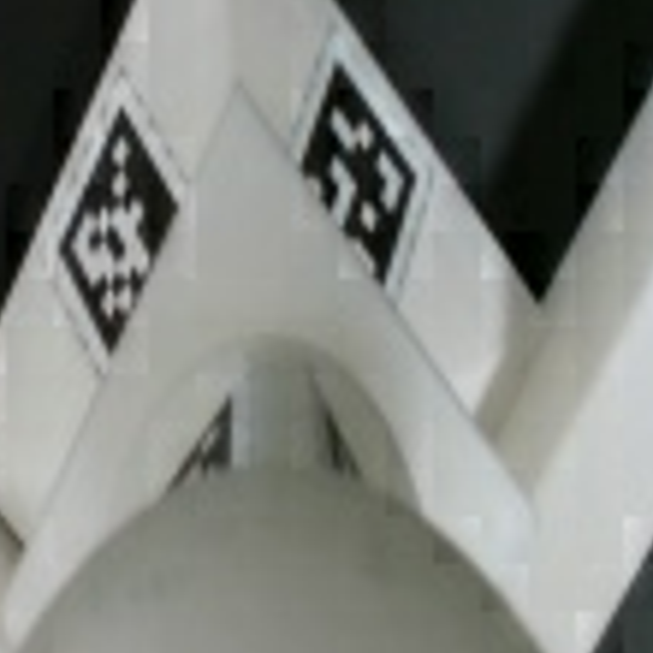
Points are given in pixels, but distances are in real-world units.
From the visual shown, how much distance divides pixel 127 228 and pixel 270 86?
0.096 ft

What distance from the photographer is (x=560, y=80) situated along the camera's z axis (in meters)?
0.194

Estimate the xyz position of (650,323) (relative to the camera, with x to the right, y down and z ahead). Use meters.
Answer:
(0.055, 0.000, 0.170)

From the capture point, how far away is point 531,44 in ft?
0.631

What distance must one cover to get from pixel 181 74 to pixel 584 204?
3.31 inches

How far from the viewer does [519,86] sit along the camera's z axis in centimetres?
19.3

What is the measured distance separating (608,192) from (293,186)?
9.1 centimetres

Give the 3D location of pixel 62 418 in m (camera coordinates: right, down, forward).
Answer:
(-0.050, 0.010, 0.172)

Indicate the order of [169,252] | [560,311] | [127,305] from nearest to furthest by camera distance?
[169,252] < [127,305] < [560,311]

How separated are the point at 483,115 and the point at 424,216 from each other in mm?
23

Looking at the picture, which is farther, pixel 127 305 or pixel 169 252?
pixel 127 305

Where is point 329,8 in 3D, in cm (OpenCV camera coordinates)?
(0.0, -3.3, 17.5)

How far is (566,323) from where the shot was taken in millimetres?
186

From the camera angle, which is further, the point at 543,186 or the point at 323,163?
the point at 543,186

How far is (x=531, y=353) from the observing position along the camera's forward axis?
18.8cm

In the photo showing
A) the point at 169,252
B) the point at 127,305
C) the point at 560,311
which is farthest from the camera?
the point at 560,311

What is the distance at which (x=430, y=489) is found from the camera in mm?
133

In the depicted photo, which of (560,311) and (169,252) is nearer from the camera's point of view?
(169,252)

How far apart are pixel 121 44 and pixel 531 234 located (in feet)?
0.278

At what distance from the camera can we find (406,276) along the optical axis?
175mm

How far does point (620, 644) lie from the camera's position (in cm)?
21.3

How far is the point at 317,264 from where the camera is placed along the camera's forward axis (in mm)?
126

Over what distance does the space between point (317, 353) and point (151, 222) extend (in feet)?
0.162
